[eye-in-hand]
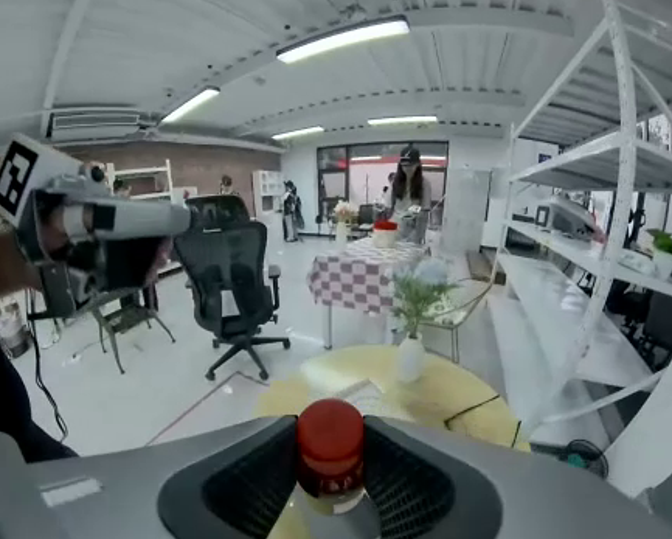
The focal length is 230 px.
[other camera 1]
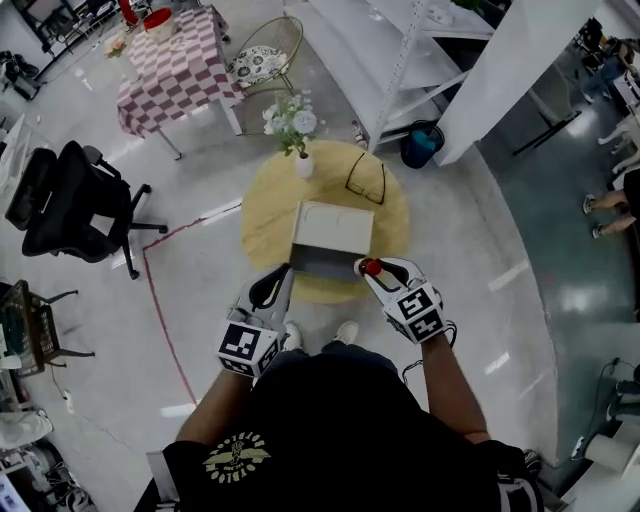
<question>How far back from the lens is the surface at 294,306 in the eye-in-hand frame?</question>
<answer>Approx. 257cm</answer>
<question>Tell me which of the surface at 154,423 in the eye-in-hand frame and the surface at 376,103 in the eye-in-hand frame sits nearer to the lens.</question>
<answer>The surface at 154,423 in the eye-in-hand frame</answer>
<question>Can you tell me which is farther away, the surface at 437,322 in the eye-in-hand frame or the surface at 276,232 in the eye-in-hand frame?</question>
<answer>The surface at 276,232 in the eye-in-hand frame</answer>
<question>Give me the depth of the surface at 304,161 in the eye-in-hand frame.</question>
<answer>Approx. 587cm</answer>
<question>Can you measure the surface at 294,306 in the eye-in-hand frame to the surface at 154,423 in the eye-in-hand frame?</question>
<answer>Approx. 175cm</answer>
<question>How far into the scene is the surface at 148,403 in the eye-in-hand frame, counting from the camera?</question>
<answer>Approx. 115cm</answer>
